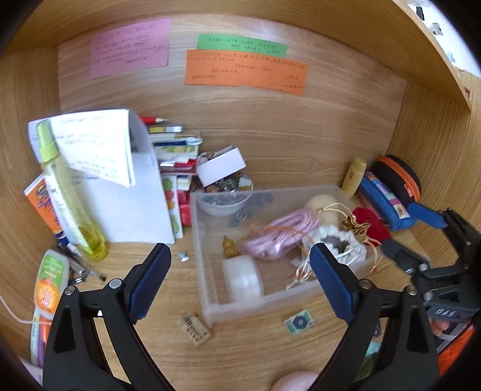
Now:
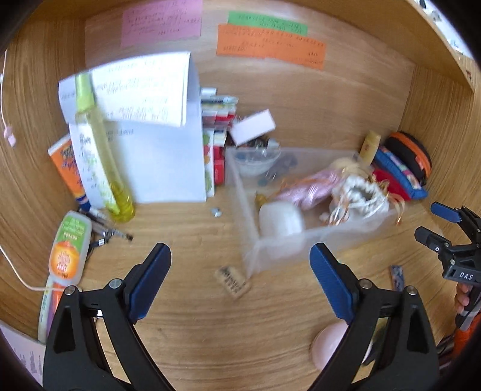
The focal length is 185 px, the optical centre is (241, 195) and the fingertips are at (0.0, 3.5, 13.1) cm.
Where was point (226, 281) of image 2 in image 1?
[188, 330]
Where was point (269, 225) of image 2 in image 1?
[228, 282]
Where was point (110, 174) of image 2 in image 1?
[80, 217]
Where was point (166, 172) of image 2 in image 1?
[132, 215]
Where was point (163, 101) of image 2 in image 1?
[111, 160]
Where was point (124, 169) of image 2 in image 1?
[94, 210]
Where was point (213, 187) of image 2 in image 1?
[181, 230]
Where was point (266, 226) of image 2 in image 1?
[226, 282]
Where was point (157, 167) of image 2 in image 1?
[123, 211]
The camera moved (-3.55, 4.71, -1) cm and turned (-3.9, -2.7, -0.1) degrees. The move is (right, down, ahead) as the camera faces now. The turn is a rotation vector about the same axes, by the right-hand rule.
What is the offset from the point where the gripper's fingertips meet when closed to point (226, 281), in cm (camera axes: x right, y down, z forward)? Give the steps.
Same point in image 1: (188, 330)
Lens distortion: too large to triangulate
Depth by eye ≈ 18.7 cm
Right of the camera ≈ -1.6 cm
Down from the camera ≈ 9.5 cm
Offset = (right, down, depth) - fingertips = (-1.6, 9.5, 18.7) - (0.0, 3.5, 13.1) = (-1.6, 6.0, 5.6) cm
Between the fingers? no
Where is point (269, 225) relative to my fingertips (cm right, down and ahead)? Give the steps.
Same point in image 1: (228, 282)
Lens distortion: too large to triangulate
Depth by eye ≈ 19.3 cm
Right of the camera = (x - centre x) * depth / focal length = (269 - 241) * 19.3 / 185 = 2.9 cm
Down from the camera = (y - centre y) * depth / focal length = (225 - 195) * 19.3 / 185 = 3.1 cm
Offset = (right, down, depth) - fingertips = (2.9, 3.1, 19.3) - (0.0, 3.5, 13.1) = (2.9, -0.4, 6.2) cm
Between the fingers? no
